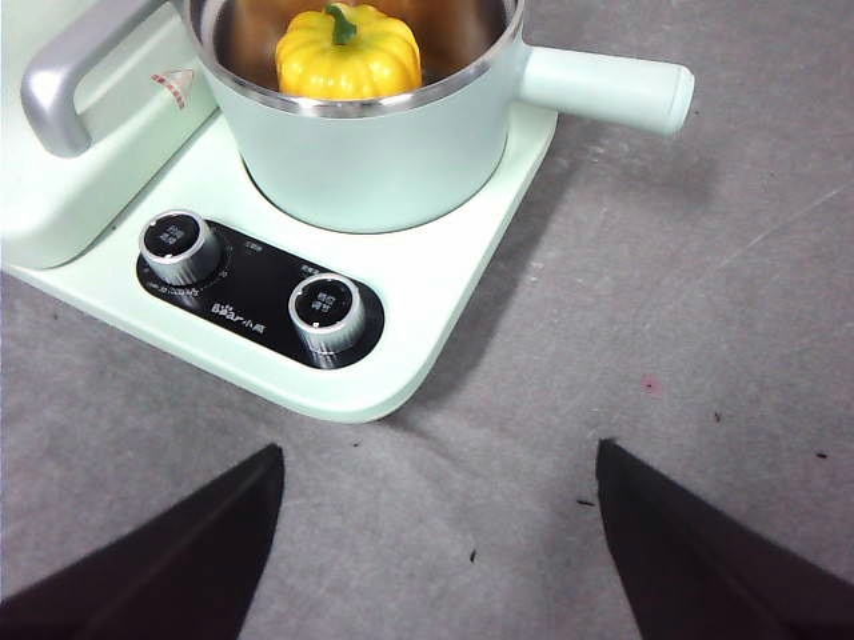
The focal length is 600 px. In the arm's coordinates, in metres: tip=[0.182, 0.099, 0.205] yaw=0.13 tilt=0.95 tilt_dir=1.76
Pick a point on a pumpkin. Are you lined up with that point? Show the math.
Pumpkin: pixel (350, 54)
Where the gripper would land, going straight down: (469, 601)
Offset right in the image ≈ -0.052 m
Offset up in the image ≈ 0.243 m
Image right, in the arm's axes = (cos(yaw), sin(yaw)) = (cos(0.13), sin(0.13)) = (0.992, 0.130)
Image up, in the arm's axes = (-sin(yaw), cos(yaw)) = (-0.130, 0.992)
Move = offset right × image right + offset up × image up = -0.052 × (0.992, 0.130) + 0.243 × (-0.130, 0.992) = (-0.083, 0.234) m
Target = tip + move = (0.182, 0.099) + (-0.083, 0.234) = (0.099, 0.333) m
Length of the move = √((-0.083)² + 0.234²) = 0.248 m
Lined up (within 0.02 m)? 0.248 ≥ 0.02, so no
